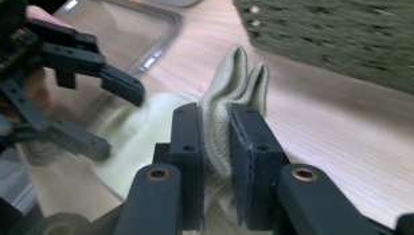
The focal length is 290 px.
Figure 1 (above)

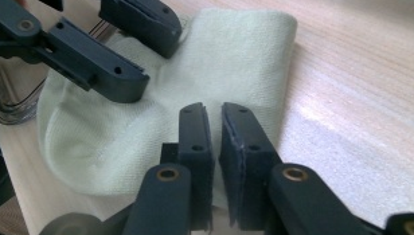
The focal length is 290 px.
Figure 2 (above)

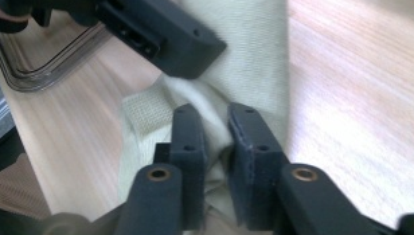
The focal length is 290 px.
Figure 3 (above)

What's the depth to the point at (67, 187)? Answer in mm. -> 138mm
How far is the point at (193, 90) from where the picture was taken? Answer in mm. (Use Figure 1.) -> 227mm
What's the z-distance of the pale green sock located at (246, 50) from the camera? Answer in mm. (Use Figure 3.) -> 94mm
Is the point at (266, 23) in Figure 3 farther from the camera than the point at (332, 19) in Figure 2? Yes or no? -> no
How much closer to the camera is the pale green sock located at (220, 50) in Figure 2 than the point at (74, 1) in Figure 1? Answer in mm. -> 374mm
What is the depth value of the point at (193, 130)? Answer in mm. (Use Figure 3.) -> 78mm
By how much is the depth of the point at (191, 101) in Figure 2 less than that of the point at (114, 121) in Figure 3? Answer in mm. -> 38mm
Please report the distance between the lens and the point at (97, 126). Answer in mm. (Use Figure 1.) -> 252mm
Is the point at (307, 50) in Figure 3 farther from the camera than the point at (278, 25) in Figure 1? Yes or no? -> no
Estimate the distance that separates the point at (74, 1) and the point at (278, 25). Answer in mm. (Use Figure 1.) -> 427mm
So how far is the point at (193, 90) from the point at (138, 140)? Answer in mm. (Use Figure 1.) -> 57mm
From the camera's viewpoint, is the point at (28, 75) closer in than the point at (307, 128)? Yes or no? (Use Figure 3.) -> no
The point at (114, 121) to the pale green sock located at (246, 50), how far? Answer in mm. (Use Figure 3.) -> 84mm
